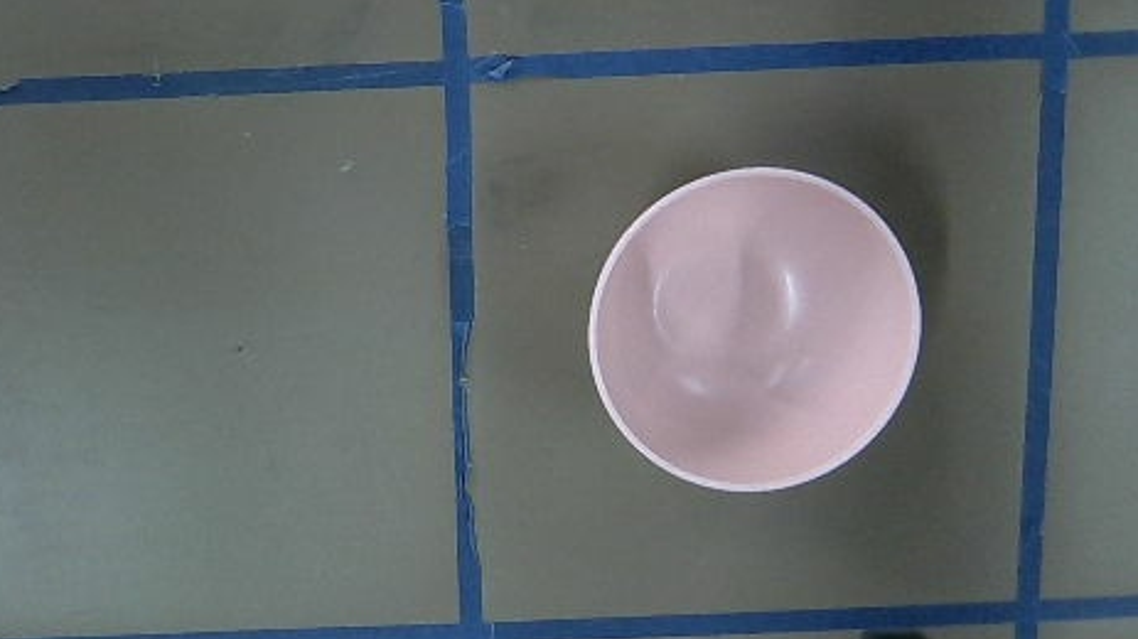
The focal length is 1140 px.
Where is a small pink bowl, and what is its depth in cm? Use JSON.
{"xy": [755, 318], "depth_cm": 45.6}
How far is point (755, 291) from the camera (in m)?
0.454
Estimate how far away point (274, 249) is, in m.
0.456
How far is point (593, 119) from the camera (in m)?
0.448
